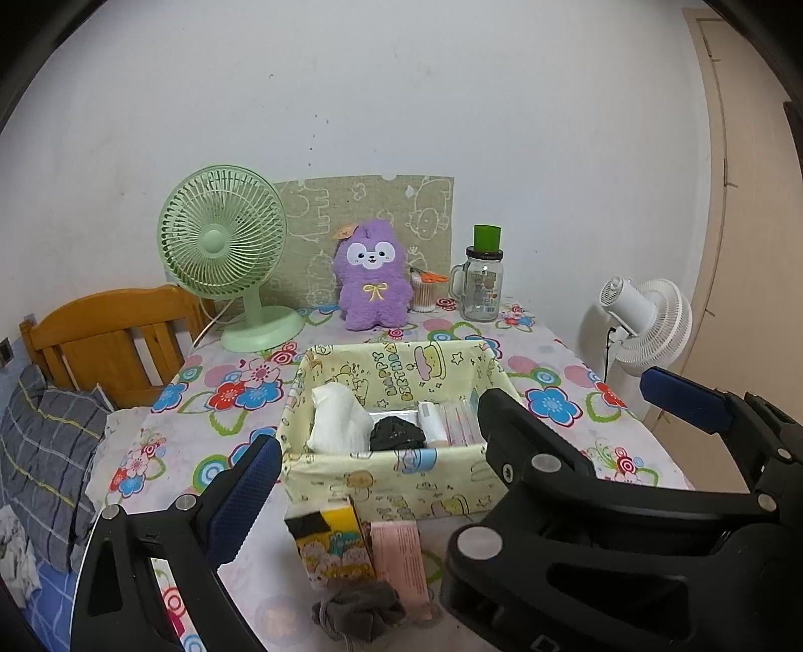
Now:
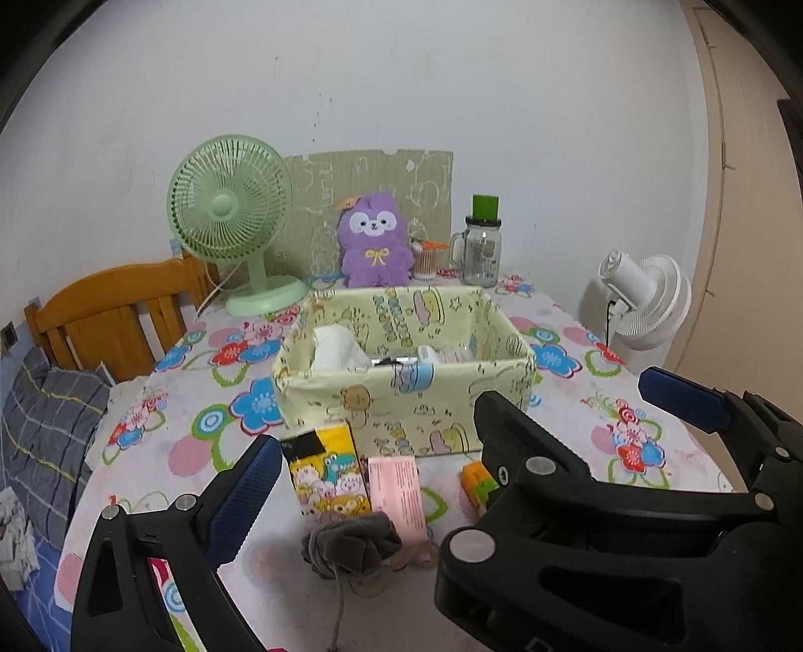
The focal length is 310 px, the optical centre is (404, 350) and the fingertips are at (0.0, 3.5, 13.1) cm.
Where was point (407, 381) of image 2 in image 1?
[410, 466]
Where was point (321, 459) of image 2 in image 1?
[327, 536]
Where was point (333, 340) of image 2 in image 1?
[332, 402]
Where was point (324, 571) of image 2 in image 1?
[335, 635]
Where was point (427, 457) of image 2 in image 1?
[428, 520]
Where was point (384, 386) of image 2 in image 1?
[387, 470]
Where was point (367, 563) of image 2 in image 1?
[375, 634]
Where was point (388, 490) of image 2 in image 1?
[391, 556]
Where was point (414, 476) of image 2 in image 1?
[415, 541]
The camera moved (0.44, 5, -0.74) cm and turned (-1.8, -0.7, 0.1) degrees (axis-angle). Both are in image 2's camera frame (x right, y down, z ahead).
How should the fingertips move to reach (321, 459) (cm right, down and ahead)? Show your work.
Same point in image 1: (327, 536)
Lens distortion: too large to triangulate
Depth by eye: about 19.5 cm
Right of the camera: about -5.6 cm
Down from the camera: about 7.4 cm
Offset = (right, down, depth) - fingertips = (-5.6, 7.4, 19.5) - (0.0, 3.5, 13.1) = (-5.6, 3.9, 6.4) cm
If I closed now, would that point be between the fingertips? no
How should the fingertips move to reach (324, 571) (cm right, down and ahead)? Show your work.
Same point in image 1: (335, 635)
Lens distortion: too large to triangulate
Depth by eye: about 14.8 cm
Right of the camera: about -4.8 cm
Down from the camera: about 13.5 cm
Offset = (right, down, depth) - fingertips = (-4.8, 13.5, 14.8) - (0.0, 3.5, 13.1) = (-4.8, 10.0, 1.7) cm
If I closed now, would that point be between the fingertips? no
